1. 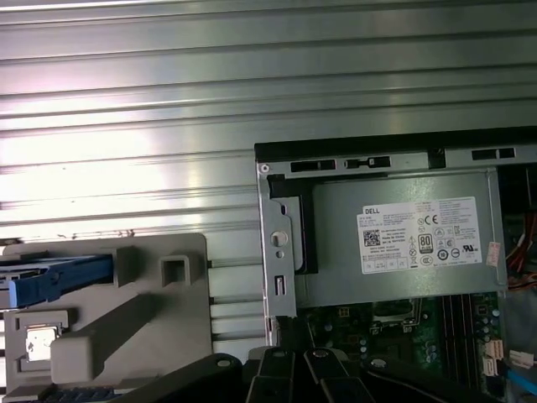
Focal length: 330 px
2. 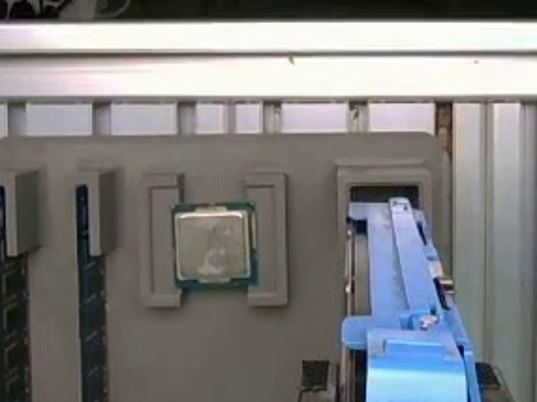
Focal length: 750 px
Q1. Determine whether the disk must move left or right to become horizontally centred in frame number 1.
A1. right

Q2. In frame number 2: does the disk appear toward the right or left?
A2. right

